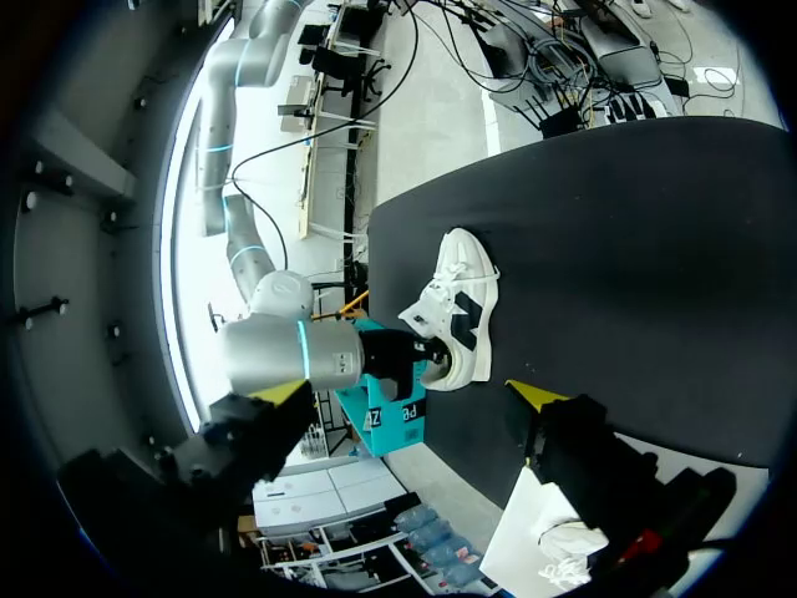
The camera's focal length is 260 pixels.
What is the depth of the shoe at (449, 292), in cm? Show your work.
Real size ≈ 28.0 cm
Edges: (440, 389), (455, 228)
Size in the image = sqrt((455 - 440)^2 + (389 - 228)^2) = 162 px
Distance = focal length * real size / size in the image = 260 * 28.0 / 162 = 44.9 cm
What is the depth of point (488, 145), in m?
1.309
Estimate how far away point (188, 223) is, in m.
2.315
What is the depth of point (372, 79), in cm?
261.7
